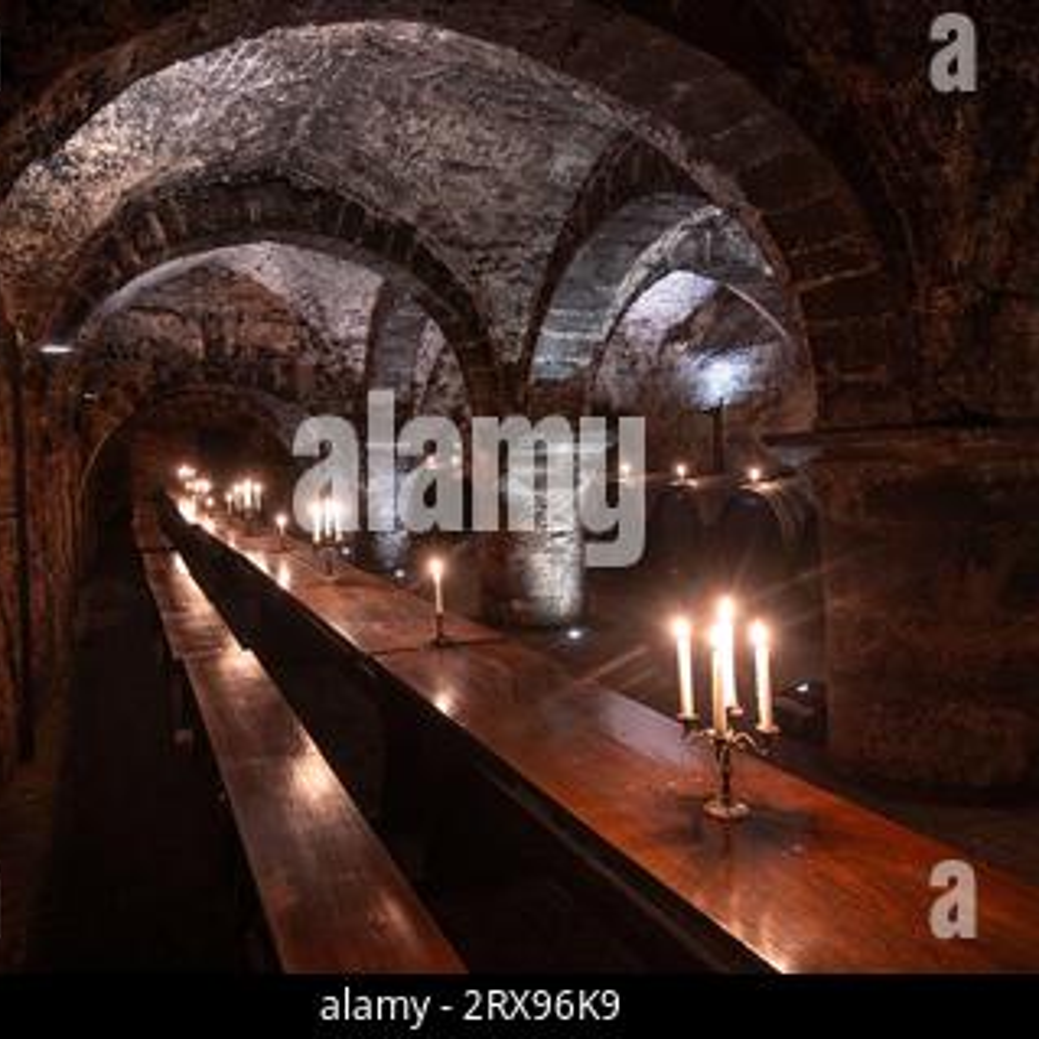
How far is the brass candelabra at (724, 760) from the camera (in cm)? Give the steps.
Edge pixels: (729, 713), (729, 820)
Physical span ~ 26.0 cm
Span in the image = 820 - 713 = 107 px
Focal length ~ 890 px
Depth = focal length * physical span / span in the image = 890 * 26.0 / 107 = 216.3 cm
